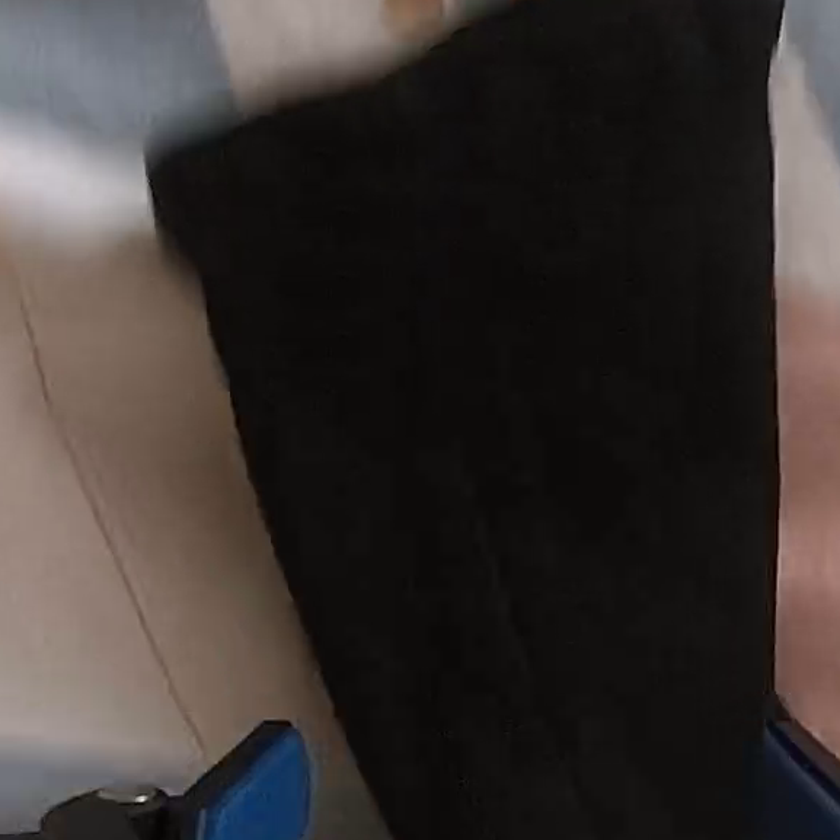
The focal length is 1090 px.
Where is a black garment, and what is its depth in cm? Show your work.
Location: (486, 278)
Edge pixels: (254, 484), (778, 486)
Apparent size = sqrt((778 - 254)**2 + (486 - 484)**2) = 524 px
Real size ~ 8.1 cm
Distance = focal length * real size / apparent size = 1090 * 8.1 / 524 = 16.8 cm
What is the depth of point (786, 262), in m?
0.193
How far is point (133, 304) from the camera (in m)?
0.155
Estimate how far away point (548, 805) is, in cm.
15.6
